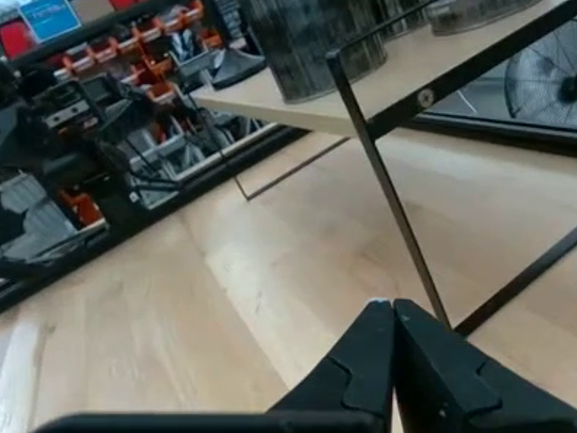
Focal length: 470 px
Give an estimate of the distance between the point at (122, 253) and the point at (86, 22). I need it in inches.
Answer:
69.5 in
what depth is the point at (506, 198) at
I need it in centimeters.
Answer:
37.6 cm
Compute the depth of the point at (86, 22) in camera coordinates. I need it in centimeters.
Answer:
209.6 cm
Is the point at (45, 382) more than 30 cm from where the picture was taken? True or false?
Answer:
true
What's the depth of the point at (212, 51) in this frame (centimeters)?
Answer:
224.9 cm
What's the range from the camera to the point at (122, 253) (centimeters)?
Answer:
68.0 cm
